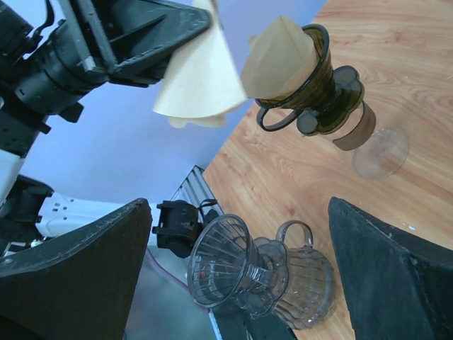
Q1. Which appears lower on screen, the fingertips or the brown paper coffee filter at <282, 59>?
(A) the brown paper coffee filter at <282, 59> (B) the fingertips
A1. (B) the fingertips

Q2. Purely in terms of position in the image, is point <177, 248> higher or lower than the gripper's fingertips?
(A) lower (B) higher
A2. (A) lower

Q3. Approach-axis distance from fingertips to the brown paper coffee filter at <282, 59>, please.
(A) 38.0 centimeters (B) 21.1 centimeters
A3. (B) 21.1 centimeters

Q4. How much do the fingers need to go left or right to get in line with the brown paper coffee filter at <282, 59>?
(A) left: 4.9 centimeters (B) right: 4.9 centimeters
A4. (B) right: 4.9 centimeters

